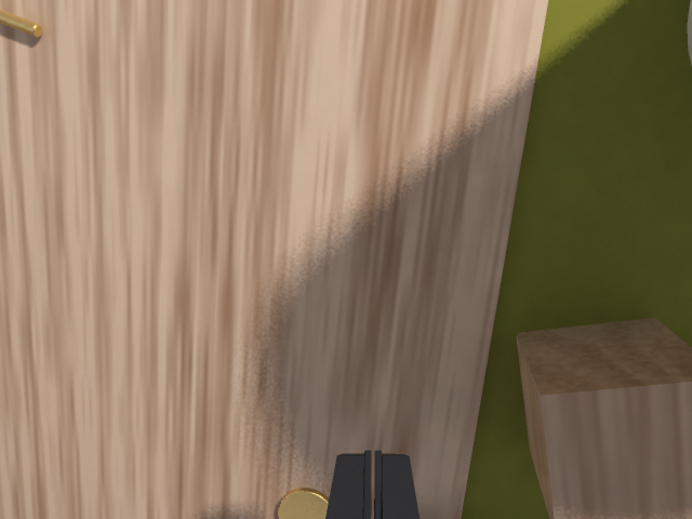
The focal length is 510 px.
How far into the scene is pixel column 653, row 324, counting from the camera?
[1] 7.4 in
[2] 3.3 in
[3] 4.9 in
3
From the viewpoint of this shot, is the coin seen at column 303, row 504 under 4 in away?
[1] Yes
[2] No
2
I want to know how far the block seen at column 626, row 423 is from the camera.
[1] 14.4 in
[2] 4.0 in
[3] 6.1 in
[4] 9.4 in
2
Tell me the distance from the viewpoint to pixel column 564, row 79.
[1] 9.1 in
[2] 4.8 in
2
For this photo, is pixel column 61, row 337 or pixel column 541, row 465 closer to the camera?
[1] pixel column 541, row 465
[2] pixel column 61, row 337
1
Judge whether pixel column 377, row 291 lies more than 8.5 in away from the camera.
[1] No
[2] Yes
1
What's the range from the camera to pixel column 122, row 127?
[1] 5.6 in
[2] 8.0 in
1
